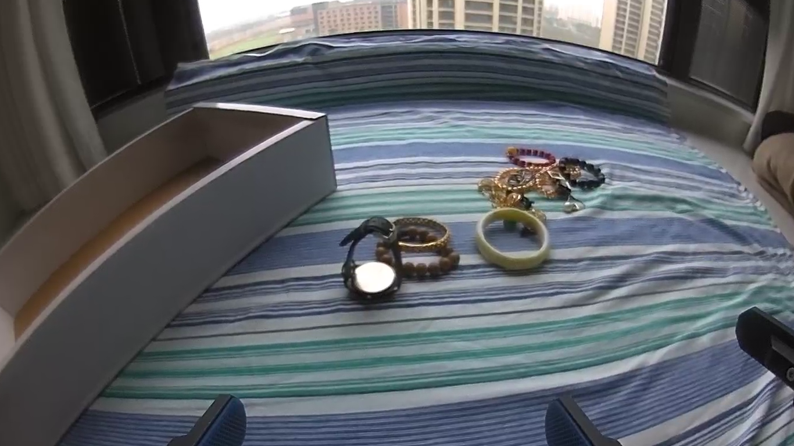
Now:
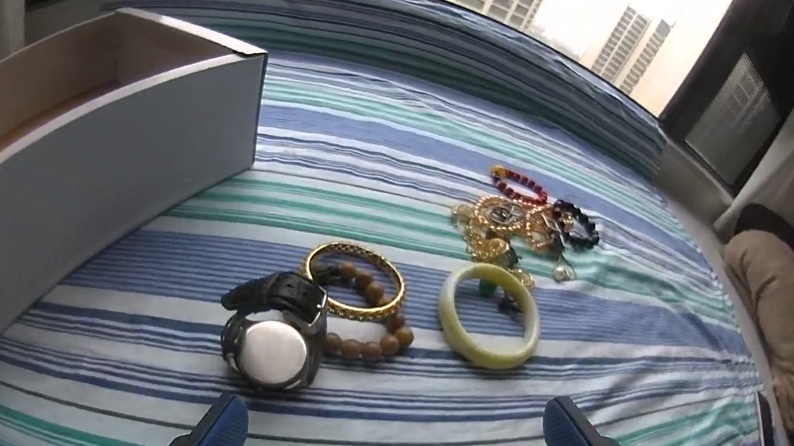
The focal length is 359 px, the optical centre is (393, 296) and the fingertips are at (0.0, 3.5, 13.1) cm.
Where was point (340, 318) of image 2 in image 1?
[410, 253]
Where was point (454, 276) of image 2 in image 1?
[481, 219]
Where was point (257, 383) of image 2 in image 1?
[367, 295]
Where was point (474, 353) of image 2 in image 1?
[503, 261]
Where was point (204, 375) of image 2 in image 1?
[333, 298]
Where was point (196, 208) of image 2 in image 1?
[306, 219]
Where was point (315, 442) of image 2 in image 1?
[406, 321]
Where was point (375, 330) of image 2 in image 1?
[434, 256]
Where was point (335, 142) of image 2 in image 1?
[389, 162]
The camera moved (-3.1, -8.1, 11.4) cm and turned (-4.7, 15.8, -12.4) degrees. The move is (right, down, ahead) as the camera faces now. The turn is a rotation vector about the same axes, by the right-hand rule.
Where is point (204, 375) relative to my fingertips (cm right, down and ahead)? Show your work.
In image 1: (333, 298)
Lens distortion: too large to triangulate
Depth by eye ≈ 16.0 cm
Right of the camera ≈ -9.6 cm
Down from the camera ≈ 4.0 cm
From the fingertips = (right, down, depth) − fingertips = (-9.6, 4.0, 16.0) − (0.0, 3.5, 13.1) = (-9.6, 0.5, 2.9) cm
Between the fingers? no
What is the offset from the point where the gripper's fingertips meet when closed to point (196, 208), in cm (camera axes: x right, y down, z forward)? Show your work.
In image 1: (306, 219)
Lens distortion: too large to triangulate
Depth by eye ≈ 21.7 cm
Right of the camera ≈ -13.7 cm
Down from the camera ≈ -6.1 cm
From the fingertips = (right, down, depth) − fingertips = (-13.7, -6.1, 21.7) − (0.0, 3.5, 13.1) = (-13.7, -9.6, 8.6) cm
Between the fingers? no
